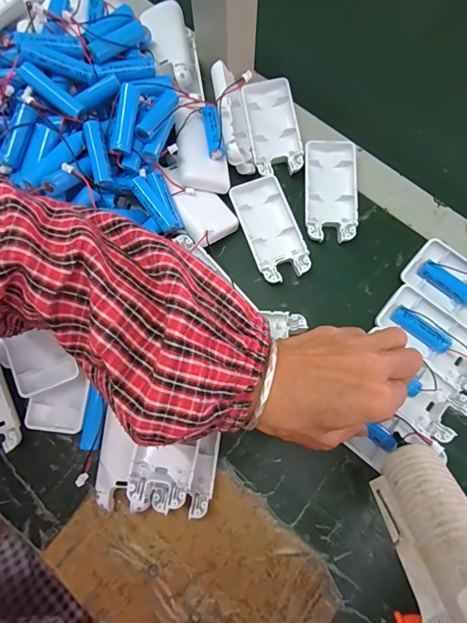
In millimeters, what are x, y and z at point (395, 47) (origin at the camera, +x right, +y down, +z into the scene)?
(300, -487, 678)

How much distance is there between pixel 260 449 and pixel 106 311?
0.175 m

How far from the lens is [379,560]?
0.272 m

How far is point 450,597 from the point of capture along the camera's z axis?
17.3cm

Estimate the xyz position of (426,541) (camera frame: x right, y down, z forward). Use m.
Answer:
(0.103, 0.122, 0.195)

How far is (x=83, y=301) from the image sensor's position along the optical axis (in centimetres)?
19.4

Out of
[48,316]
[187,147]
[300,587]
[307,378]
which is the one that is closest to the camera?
[48,316]

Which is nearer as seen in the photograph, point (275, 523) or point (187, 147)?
point (275, 523)

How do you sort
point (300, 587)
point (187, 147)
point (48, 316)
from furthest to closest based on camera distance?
1. point (187, 147)
2. point (300, 587)
3. point (48, 316)

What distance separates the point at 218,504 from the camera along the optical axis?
0.922ft

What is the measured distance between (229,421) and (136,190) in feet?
0.626

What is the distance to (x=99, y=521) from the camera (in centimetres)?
27.8

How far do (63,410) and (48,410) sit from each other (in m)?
0.011

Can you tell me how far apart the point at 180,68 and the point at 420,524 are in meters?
0.388

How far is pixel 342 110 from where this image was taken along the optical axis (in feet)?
2.488

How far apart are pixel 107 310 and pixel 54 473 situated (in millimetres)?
182

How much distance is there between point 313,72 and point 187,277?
65.1 centimetres

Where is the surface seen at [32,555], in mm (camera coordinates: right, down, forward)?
(-179, 218, 327)

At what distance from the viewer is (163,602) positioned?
264 mm

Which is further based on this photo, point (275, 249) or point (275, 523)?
point (275, 249)

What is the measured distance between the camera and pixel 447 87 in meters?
0.735

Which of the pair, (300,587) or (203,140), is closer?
(300,587)

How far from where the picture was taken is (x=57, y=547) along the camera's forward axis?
274 millimetres
